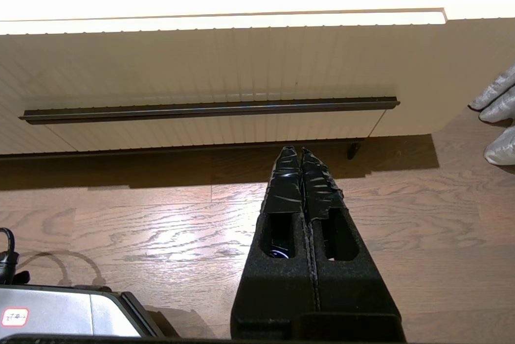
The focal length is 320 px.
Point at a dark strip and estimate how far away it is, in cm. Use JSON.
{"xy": [44, 116], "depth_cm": 47.9}
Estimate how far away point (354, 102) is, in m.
0.498
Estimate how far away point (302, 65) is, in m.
0.421
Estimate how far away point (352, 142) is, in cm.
69.4
